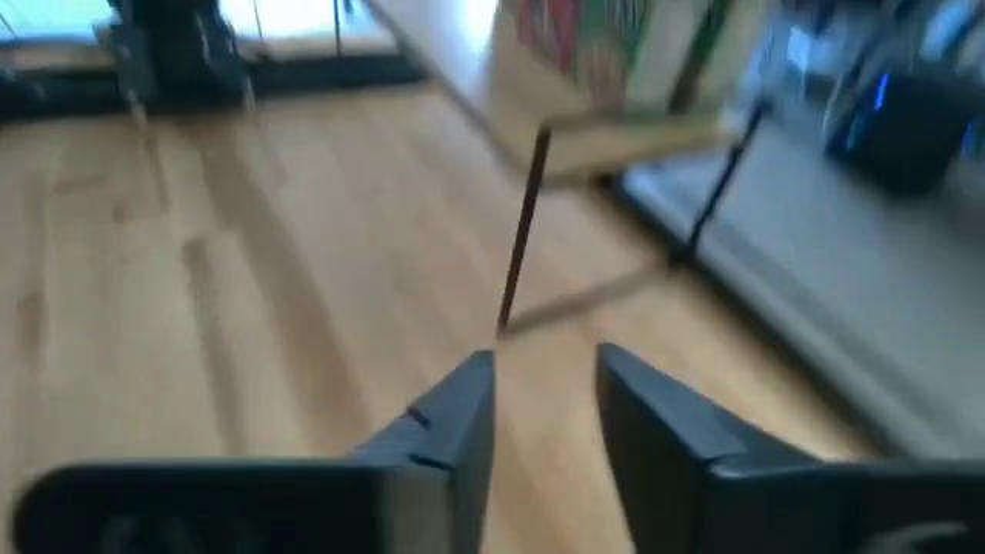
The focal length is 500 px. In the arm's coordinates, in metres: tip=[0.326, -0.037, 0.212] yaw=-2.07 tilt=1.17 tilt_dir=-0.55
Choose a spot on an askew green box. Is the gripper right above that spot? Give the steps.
Askew green box: at (654, 53)
Where the gripper would land: below the image
Gap right in the image: about 0.087 m
Gap up in the image: about 0.259 m
Image right, in the arm's axes = (cos(yaw), sin(yaw)) = (cos(-2.07), sin(-2.07)) = (-0.479, -0.878)
Image up, in the arm's axes = (-sin(yaw), cos(yaw)) = (0.878, -0.479)
Move = gap right * image right + gap up * image up = 0.087 * (-0.479, -0.878) + 0.259 * (0.878, -0.479) = (0.186, -0.200) m
Target = tip + move = (0.326, -0.037) + (0.186, -0.200) = (0.512, -0.237) m
Length of the move = sqrt(0.186^2 + (-0.200)^2) = 0.273 m
Lined up (within 0.02 m)? 0.273 >= 0.02, so no
